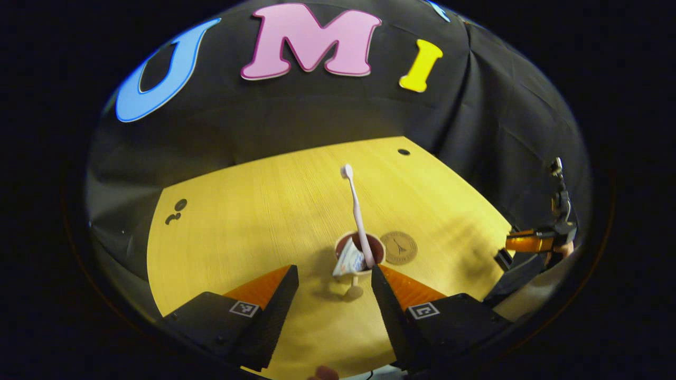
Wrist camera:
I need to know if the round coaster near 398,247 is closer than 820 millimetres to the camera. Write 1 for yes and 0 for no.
1
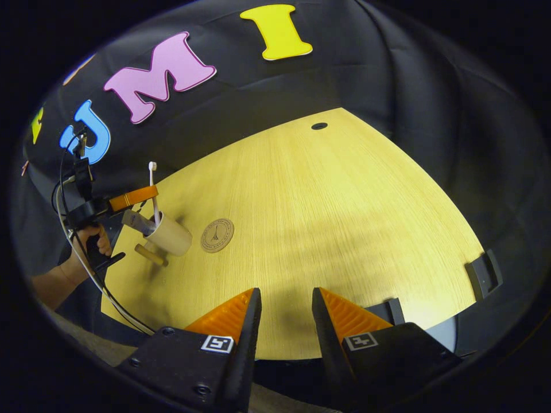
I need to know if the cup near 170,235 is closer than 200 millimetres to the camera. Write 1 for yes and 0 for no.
0
